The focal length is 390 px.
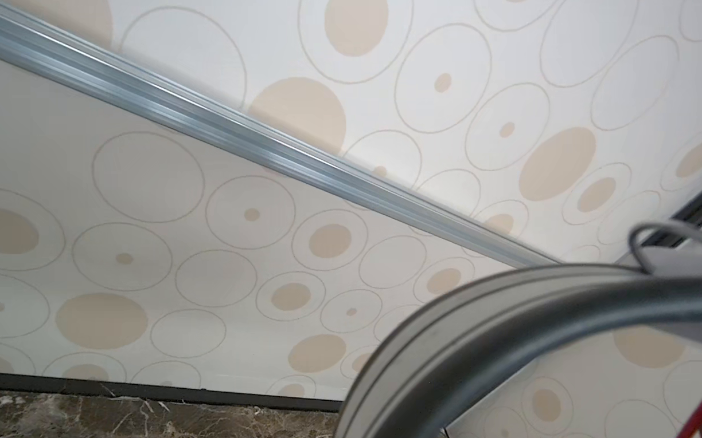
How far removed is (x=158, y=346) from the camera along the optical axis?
540 mm

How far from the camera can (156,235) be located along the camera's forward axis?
436mm

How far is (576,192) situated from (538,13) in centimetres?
27.1

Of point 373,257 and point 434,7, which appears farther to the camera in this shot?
point 373,257

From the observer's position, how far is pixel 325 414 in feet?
2.267

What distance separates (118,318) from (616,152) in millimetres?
702

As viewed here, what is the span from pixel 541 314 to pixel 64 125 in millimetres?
412

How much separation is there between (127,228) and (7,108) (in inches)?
5.64

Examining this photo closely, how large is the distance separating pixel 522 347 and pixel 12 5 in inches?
15.25

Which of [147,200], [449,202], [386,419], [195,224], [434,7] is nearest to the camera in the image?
[386,419]

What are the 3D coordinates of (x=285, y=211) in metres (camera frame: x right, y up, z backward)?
(-0.080, 0.006, -0.464)

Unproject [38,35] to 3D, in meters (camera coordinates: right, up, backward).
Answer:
(-0.225, 0.122, -0.281)

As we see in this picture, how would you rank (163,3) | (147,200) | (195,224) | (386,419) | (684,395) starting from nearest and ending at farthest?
(386,419) < (163,3) < (147,200) < (195,224) < (684,395)

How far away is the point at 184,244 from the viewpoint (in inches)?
17.88

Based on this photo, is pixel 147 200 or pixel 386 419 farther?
pixel 147 200

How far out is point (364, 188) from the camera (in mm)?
430

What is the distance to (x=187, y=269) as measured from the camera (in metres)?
0.476

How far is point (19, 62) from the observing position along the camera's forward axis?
282 mm

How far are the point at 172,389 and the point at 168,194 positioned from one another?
0.336 meters

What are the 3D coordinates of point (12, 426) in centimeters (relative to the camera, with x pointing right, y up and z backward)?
(-40.6, -23.4, -42.5)

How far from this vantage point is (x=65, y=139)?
0.351 metres

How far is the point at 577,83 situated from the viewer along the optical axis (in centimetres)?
46.3

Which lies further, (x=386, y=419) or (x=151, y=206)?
(x=151, y=206)
